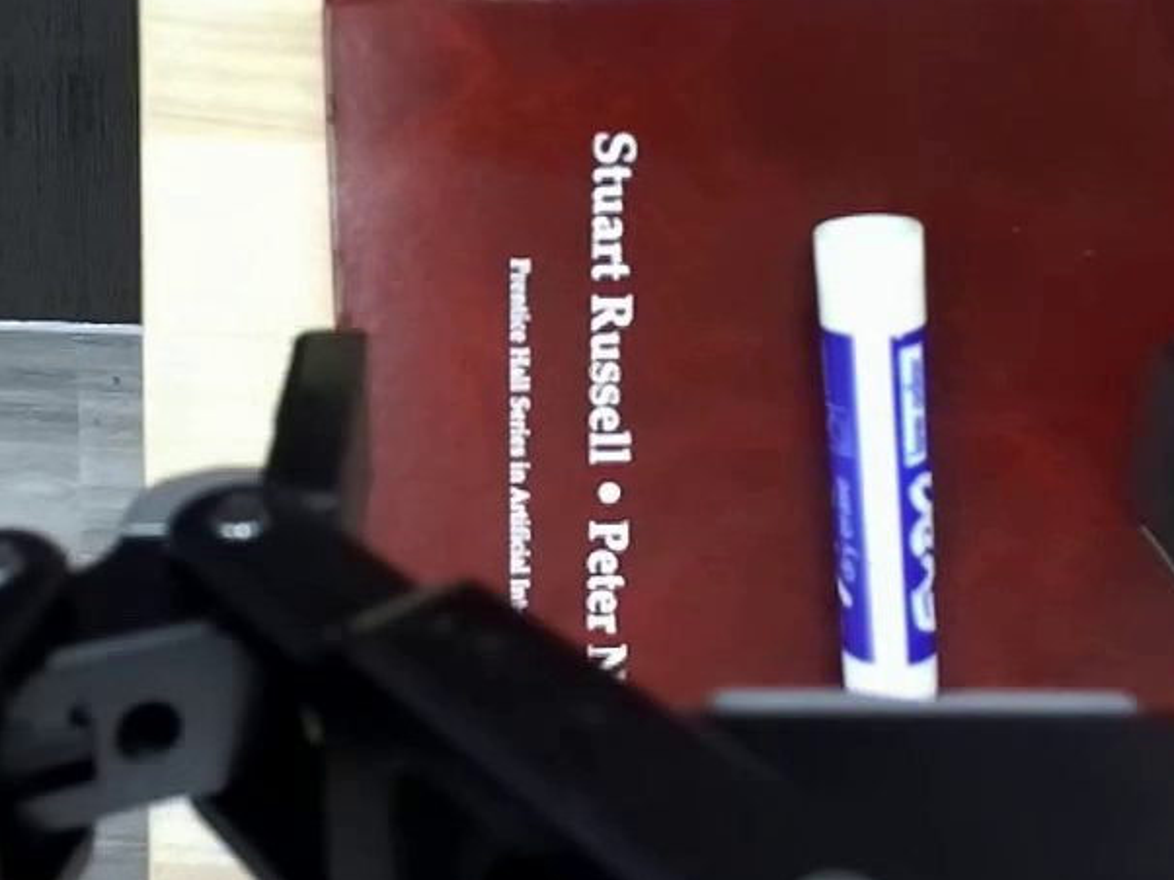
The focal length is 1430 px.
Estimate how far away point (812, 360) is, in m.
0.270
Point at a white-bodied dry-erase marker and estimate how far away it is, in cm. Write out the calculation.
Position in the image: (866, 246)
Edges: (830, 459), (929, 454)
Size in the image = sqrt((929 - 830)^2 + (459 - 454)^2) = 99 px
Physical size: about 1.7 cm
Depth = focal length * physical size / size in the image = 1430 * 1.7 / 99 = 24.6 cm
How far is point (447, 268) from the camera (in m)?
0.267
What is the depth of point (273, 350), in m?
0.307
